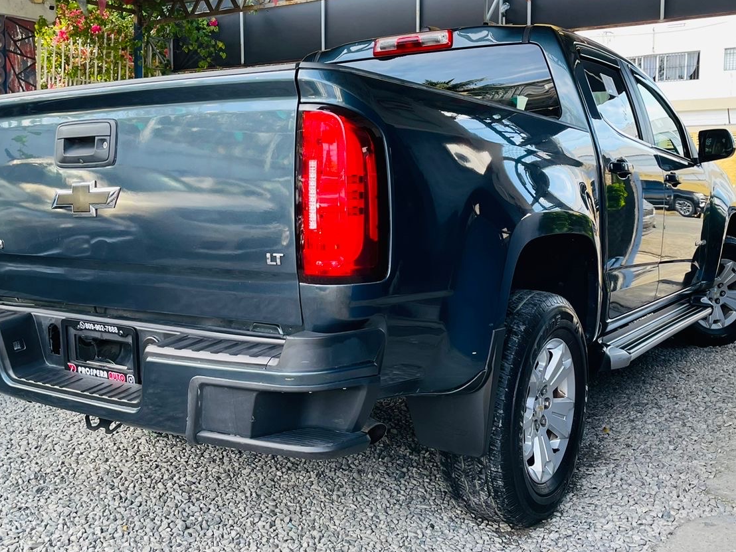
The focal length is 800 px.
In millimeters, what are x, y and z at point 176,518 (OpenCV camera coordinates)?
(-675, 851, 2866)

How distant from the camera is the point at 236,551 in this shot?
2641 millimetres

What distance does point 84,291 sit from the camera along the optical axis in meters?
2.54

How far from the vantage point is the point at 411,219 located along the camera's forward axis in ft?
7.15

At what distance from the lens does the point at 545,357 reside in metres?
2.86

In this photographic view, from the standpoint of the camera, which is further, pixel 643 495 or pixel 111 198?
pixel 643 495

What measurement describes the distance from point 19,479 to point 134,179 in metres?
1.54

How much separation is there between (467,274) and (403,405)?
1.94m

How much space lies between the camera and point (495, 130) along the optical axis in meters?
2.59

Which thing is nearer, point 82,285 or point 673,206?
point 82,285

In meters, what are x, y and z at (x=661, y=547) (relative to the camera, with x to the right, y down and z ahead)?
(0.96, 0.89, 2.65)

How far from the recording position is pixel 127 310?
2447 mm

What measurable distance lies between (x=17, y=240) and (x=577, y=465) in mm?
2346

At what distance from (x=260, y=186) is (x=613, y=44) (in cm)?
2927

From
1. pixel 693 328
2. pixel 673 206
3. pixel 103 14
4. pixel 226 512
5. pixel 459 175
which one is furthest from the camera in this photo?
pixel 103 14

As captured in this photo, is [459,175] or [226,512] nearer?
[459,175]

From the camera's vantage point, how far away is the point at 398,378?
2276 millimetres

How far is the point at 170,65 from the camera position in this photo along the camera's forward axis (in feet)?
43.1

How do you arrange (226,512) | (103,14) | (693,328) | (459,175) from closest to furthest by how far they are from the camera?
(459,175), (226,512), (693,328), (103,14)

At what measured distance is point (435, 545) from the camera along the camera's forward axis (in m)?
2.69

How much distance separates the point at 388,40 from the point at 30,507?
95.8 inches

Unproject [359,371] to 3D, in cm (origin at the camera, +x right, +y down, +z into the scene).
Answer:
(-2, 25, 210)

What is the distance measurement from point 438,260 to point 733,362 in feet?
11.8
